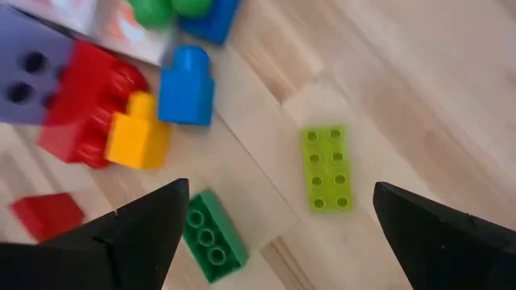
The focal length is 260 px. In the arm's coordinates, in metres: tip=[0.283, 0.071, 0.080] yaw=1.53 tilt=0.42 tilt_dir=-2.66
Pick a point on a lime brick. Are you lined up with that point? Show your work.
Lime brick: pixel (327, 167)
Spot straight below the gripper: (299, 170)
Gap right in the image ≈ 0.021 m
Gap up in the image ≈ 0.003 m
Image right, in the arm's axes = (cos(yaw), sin(yaw)) = (cos(1.53), sin(1.53)) = (0.041, 0.999)
Image up, in the arm's axes = (-sin(yaw), cos(yaw)) = (-0.999, 0.041)
Move = gap right × image right + gap up × image up = 0.021 × (0.041, 0.999) + 0.003 × (-0.999, 0.041) = (-0.002, 0.021) m
Goal = tip + move = (0.283, 0.071) + (-0.002, 0.021) = (0.281, 0.092) m
Length of the move = √((-0.002)² + 0.021²) = 0.021 m
Lined up (within 0.02 m)? 0.021 ≥ 0.02, so no
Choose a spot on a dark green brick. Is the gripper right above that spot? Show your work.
Dark green brick: pixel (211, 238)
Spot straight below the gripper: (299, 170)
Gap right in the image ≈ -0.064 m
Gap up in the image ≈ -0.051 m
Image right, in the arm's axes = (cos(yaw), sin(yaw)) = (cos(1.53), sin(1.53)) = (0.041, 0.999)
Image up, in the arm's axes = (-sin(yaw), cos(yaw)) = (-0.999, 0.041)
Move = gap right × image right + gap up × image up = -0.064 × (0.041, 0.999) + (-0.051) × (-0.999, 0.041) = (0.048, -0.066) m
Goal = tip + move = (0.283, 0.071) + (0.048, -0.066) = (0.331, 0.005) m
Length of the move = √(0.048² + (-0.066)²) = 0.082 m
Lined up (within 0.02 m)? 0.082 ≥ 0.02, so no
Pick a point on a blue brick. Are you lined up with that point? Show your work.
Blue brick: pixel (185, 85)
Spot straight below the gripper: (299, 170)
Gap right in the image ≈ -0.079 m
Gap up in the image ≈ 0.062 m
Image right, in the arm's axes = (cos(yaw), sin(yaw)) = (cos(1.53), sin(1.53)) = (0.041, 0.999)
Image up, in the arm's axes = (-sin(yaw), cos(yaw)) = (-0.999, 0.041)
Move = gap right × image right + gap up × image up = -0.079 × (0.041, 0.999) + 0.062 × (-0.999, 0.041) = (-0.065, -0.076) m
Goal = tip + move = (0.283, 0.071) + (-0.065, -0.076) = (0.218, -0.005) m
Length of the move = √((-0.065)² + (-0.076)²) = 0.100 m
Lined up (within 0.02 m)? 0.100 ≥ 0.02, so no
